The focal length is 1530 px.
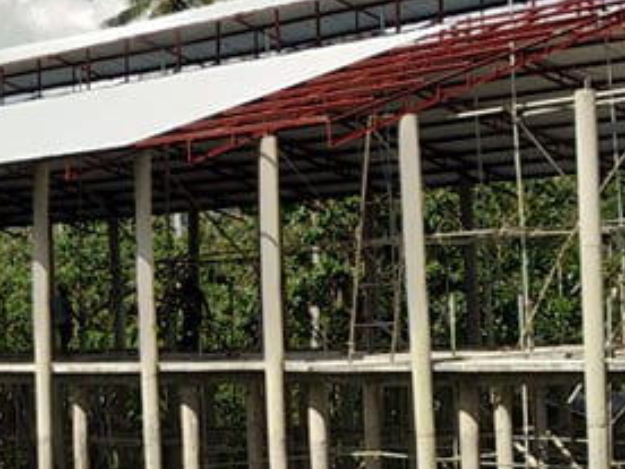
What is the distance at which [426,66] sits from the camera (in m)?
18.9

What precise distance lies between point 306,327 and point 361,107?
56.2 ft

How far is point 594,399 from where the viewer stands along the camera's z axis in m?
16.8

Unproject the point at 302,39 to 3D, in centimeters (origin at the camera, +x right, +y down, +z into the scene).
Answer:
(-17, -315, 2498)

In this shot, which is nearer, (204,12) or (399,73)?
(399,73)

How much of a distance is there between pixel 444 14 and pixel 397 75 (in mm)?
5015

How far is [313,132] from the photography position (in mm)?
22466

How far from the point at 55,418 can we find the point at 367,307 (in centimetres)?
582

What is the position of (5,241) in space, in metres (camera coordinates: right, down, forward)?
(-10.96, 0.24, 54.24)

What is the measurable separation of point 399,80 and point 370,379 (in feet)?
12.5

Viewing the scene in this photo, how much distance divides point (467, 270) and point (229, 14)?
6.00 m

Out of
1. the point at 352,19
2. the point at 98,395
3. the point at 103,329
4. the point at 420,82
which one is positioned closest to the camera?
the point at 420,82

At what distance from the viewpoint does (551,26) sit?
60.9ft

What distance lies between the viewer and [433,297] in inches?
1487

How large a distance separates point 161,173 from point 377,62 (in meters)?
8.67

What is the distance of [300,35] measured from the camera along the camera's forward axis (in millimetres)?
24897

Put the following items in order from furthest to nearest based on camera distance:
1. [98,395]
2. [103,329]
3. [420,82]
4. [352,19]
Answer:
1. [103,329]
2. [98,395]
3. [352,19]
4. [420,82]

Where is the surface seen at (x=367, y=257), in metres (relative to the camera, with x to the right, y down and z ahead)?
(0.95, 0.39, 26.61)

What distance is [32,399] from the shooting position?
2840 cm

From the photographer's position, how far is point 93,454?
30278 mm

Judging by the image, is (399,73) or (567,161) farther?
(567,161)

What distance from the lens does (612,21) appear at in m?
18.3

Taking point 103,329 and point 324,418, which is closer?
point 324,418
